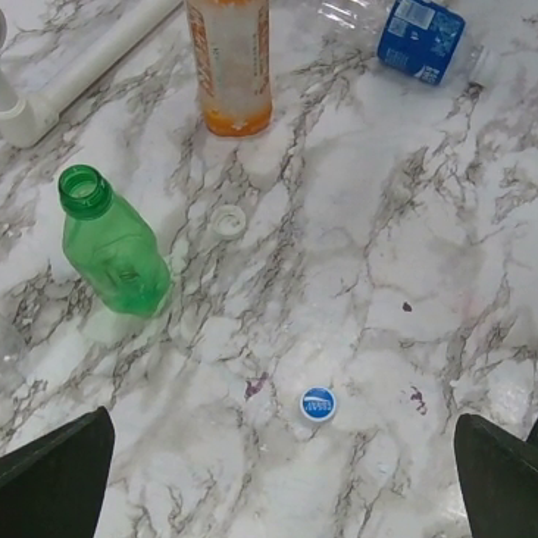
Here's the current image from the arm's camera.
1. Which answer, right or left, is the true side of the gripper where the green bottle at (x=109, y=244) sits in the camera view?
left
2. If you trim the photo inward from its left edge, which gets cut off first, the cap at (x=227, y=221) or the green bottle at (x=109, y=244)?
the green bottle
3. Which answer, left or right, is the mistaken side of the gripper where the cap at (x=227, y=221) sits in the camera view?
right
